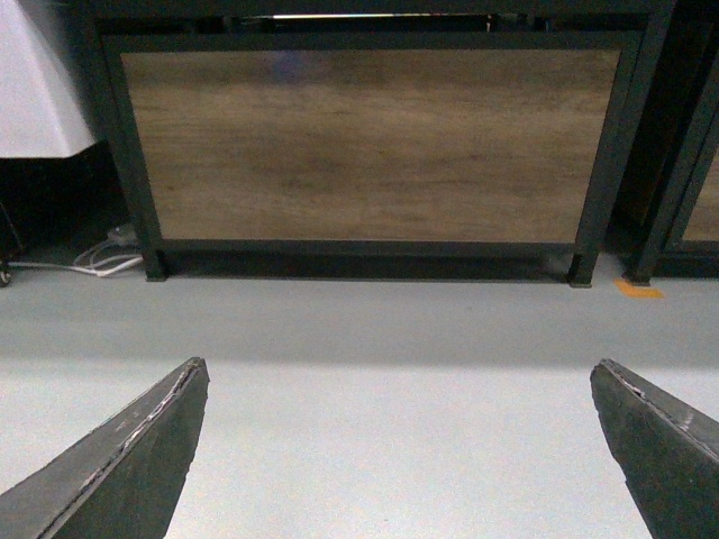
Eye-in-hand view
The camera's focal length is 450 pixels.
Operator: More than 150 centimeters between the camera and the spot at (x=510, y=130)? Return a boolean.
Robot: false
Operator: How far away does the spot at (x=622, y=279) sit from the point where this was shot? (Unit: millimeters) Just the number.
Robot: 1134
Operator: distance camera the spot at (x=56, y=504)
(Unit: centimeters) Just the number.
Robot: 6.0
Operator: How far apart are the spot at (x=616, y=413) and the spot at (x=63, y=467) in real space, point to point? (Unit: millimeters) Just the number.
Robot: 100
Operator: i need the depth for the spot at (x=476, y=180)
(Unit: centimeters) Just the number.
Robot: 93.5
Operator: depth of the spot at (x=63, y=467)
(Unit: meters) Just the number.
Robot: 0.067
